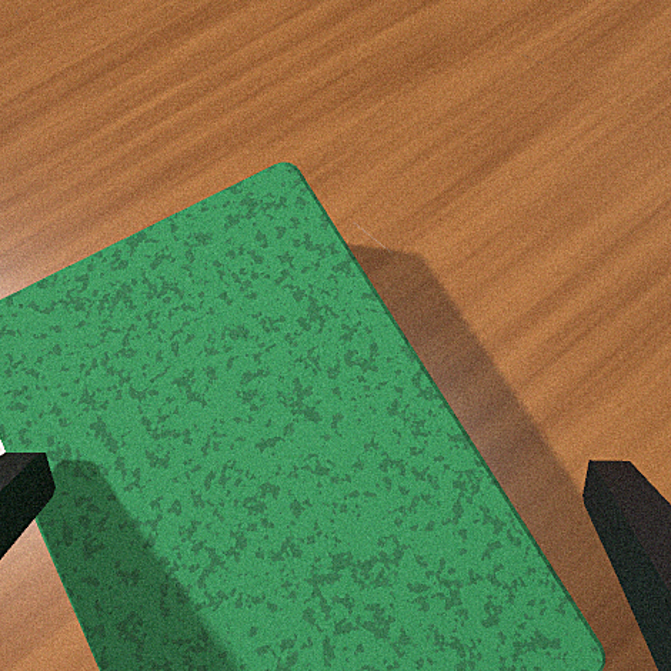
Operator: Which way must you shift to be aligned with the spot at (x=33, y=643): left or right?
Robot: left
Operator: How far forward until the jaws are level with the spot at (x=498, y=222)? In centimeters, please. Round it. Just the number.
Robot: 8
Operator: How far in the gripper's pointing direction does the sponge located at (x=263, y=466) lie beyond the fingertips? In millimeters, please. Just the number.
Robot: 5
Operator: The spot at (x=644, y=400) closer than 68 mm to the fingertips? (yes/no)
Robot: No.
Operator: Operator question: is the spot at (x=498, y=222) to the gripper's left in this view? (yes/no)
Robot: No.
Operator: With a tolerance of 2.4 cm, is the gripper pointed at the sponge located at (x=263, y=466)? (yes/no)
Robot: Yes.
